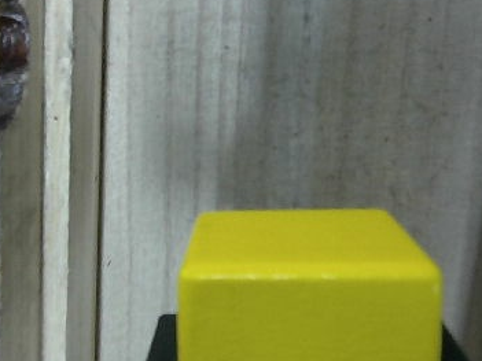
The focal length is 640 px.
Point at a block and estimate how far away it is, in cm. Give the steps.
Pixel: (311, 308)
Opposite edges: (179, 341), (440, 341)
Span in pixels = 440 − 179 = 261 px
Physical span ≈ 5.0 cm
Depth = focal length × physical span ÷ span in pixels = 640 × 5.0 ÷ 261 = 12.3 cm
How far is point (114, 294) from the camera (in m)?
0.243
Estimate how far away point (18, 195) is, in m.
0.179
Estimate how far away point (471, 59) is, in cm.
22.5
